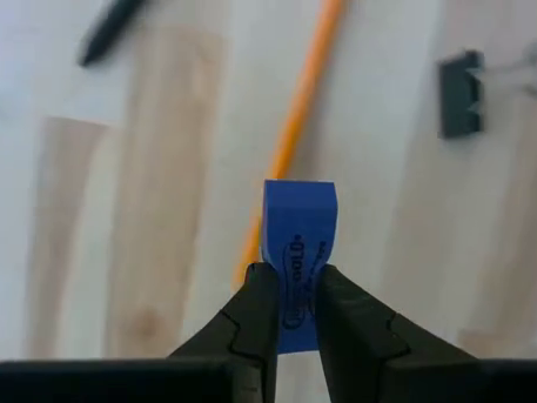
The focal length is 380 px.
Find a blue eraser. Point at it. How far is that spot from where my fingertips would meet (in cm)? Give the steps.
Where the fingertips would meet: pixel (297, 282), depth ~ 11.0 cm
Blue eraser: pixel (296, 249), depth ~ 9.7 cm
Ahead = object depth - fingertip depth = 9.7 - 11.0 = -1.3 cm
Right of the fingertips ~ -0.1 cm
Down from the fingertips ~ -1.0 cm
Straight-line distance = sqrt(ahead**2 + right**2 + down**2) = sqrt((-1.3)**2 + (-0.1)**2 + (-1.0)**2) = 1.6 cm
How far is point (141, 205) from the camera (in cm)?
19.0
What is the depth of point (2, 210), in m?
0.193
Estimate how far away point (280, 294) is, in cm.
9.9
